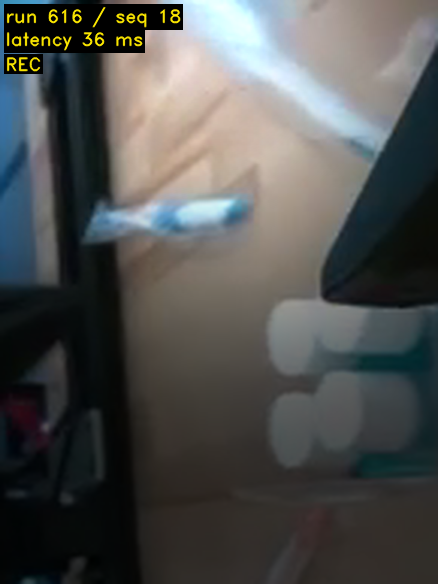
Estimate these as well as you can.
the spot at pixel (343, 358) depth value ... 288 millimetres
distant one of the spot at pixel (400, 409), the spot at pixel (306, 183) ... the spot at pixel (306, 183)
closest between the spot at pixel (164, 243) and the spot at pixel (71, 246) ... the spot at pixel (164, 243)
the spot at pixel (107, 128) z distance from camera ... 724 millimetres
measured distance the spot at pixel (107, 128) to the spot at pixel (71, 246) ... 85 millimetres
